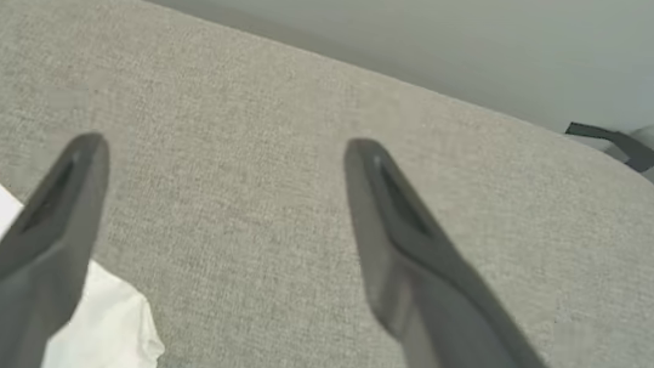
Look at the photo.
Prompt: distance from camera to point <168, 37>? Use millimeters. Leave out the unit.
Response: 317

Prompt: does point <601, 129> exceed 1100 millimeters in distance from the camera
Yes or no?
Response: no

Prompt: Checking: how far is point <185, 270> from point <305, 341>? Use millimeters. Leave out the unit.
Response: 58

